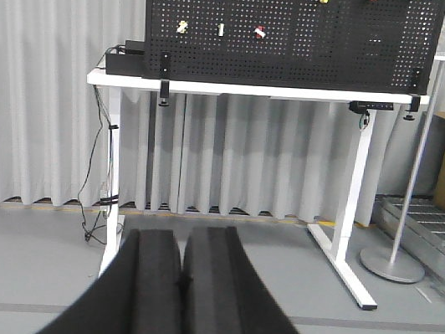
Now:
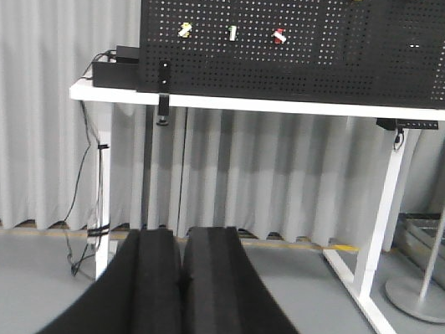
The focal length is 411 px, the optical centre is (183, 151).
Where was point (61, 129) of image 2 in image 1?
[74, 115]
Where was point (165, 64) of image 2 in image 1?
[165, 55]
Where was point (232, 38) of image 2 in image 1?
[220, 34]
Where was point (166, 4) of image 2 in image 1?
[166, 6]
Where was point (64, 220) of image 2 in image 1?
[77, 198]
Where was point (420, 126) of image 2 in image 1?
[377, 107]
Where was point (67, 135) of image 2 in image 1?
[80, 120]
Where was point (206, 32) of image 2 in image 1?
[199, 28]
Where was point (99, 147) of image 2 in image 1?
[110, 128]
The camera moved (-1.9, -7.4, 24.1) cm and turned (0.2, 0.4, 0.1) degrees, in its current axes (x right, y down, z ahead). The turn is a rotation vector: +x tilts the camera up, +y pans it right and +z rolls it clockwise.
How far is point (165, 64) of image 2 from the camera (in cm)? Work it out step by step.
Same point in image 1: (165, 55)
Lens distortion: small
With the camera's turn undone = (165, 55) rotated by (-0.2, -0.4, -0.1) degrees = (162, 57)
Parallax in y = 57 − 64 = -7 px, too small to triangulate
Depth by eye ≈ 112.4 cm
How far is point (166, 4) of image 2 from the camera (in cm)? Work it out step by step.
Same point in image 1: (166, 6)
Lens distortion: small
With the camera's turn undone = (166, 6) rotated by (-0.2, -0.4, -0.1) degrees = (163, 8)
Parallax in y = 8 − 4 = 4 px, too small to triangulate
Depth by eye ≈ 108.1 cm
